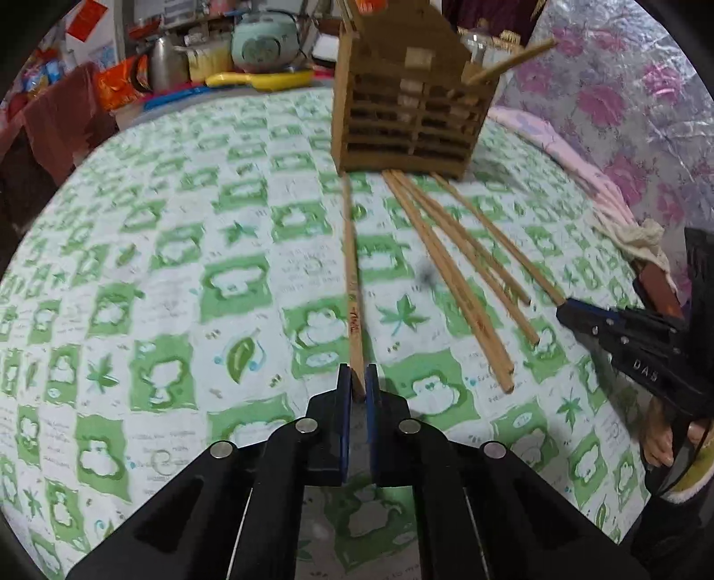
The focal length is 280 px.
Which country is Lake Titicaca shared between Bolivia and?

Peru

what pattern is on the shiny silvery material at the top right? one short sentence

It has a print of pink flowers.

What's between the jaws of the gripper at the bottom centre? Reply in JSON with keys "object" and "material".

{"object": "chopstick", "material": "wood"}

From the camera, how far is the green-and-white checked tablecloth at (179, 277) in cm? Tell me briefly.

The green-and-white checked tablecloth at (179, 277) sits about 15.0 centimetres away.

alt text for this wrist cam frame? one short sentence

A robot gripper reaches over a patterned table toward wooden chopsticks lying near a slatted wooden holder.

